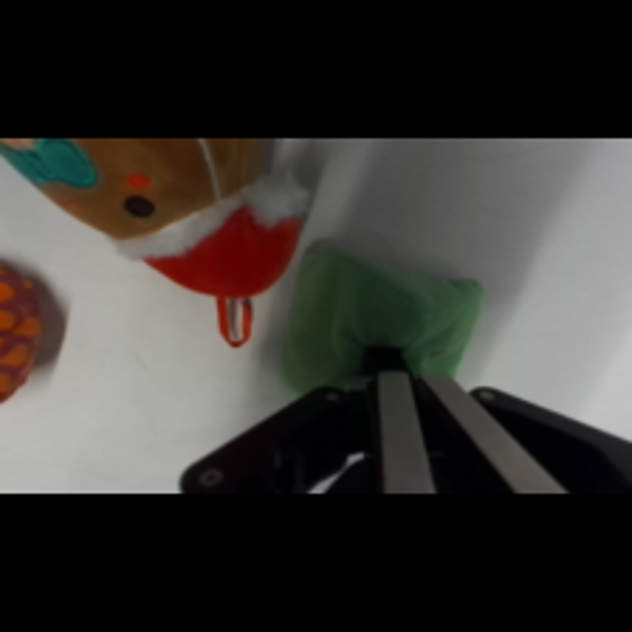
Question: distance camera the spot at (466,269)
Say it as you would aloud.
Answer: One hundred eighty-eight millimetres

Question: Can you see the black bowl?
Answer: No

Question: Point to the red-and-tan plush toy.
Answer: (198,204)

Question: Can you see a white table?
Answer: Yes

